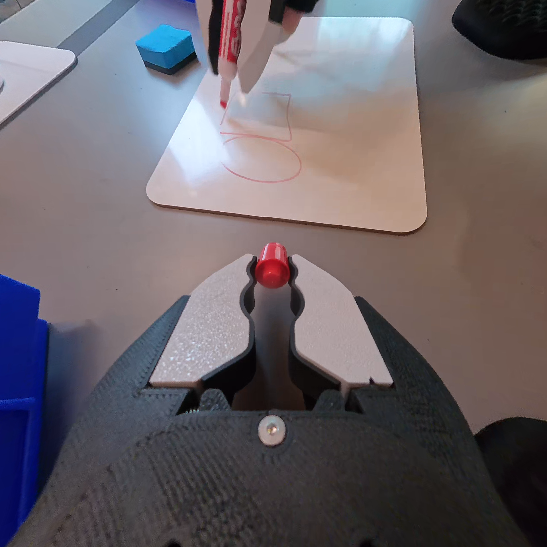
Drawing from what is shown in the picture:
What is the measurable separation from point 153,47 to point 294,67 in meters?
0.162

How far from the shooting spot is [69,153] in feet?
0.743

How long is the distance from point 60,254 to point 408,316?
0.848ft

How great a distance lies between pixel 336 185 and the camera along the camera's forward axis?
0.623 ft

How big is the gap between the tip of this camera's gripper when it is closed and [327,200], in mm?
77

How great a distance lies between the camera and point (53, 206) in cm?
20.0

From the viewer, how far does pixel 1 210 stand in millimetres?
202

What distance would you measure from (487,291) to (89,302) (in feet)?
0.886

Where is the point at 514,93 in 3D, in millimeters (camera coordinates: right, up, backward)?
(234, 175, -222)

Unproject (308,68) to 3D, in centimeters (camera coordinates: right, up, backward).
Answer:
(3.9, 23.1, -25.8)

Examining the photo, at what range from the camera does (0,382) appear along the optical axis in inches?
4.16

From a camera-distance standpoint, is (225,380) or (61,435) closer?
(225,380)

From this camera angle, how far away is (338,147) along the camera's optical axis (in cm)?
20.7

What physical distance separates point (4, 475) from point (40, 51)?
47.7cm

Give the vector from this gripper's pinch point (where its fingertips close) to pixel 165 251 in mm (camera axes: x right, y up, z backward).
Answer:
(-83, 8, -31)

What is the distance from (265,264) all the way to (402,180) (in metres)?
0.149

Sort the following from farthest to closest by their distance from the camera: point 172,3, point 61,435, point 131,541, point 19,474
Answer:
point 172,3 > point 61,435 > point 19,474 > point 131,541

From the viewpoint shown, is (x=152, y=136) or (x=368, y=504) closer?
(x=368, y=504)

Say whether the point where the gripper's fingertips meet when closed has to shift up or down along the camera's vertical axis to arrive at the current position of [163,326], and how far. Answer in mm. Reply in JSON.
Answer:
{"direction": "down", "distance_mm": 27}

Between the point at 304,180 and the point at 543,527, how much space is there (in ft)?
0.734

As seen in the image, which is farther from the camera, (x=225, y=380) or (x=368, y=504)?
(x=225, y=380)

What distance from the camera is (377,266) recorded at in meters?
0.161

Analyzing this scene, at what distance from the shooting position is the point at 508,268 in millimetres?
154

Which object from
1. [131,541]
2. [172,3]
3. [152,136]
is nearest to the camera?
[131,541]

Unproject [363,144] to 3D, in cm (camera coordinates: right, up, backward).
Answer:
(8.2, 11.7, -20.7)

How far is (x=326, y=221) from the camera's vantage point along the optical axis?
17.7 cm

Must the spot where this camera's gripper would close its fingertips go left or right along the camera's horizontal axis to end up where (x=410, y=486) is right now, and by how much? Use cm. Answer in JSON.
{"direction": "right", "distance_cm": 2.6}
